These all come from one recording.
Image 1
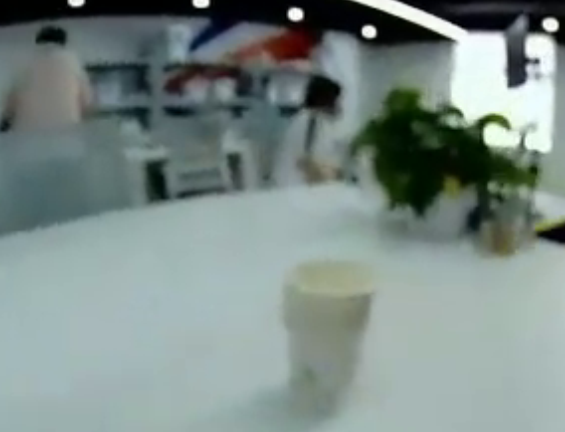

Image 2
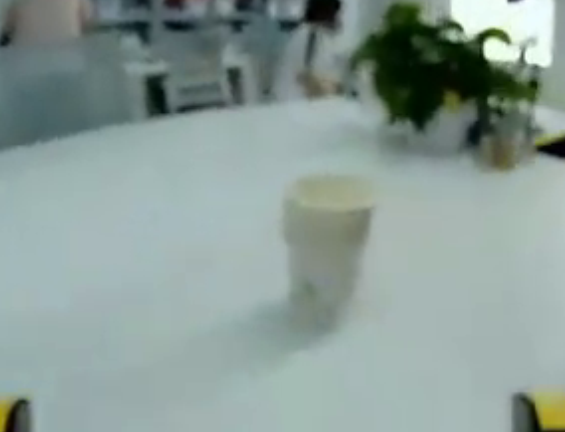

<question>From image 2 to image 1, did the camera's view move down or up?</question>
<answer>up</answer>
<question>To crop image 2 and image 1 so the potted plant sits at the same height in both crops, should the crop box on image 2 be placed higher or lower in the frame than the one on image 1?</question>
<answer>higher</answer>
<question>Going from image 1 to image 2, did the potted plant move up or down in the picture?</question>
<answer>up</answer>
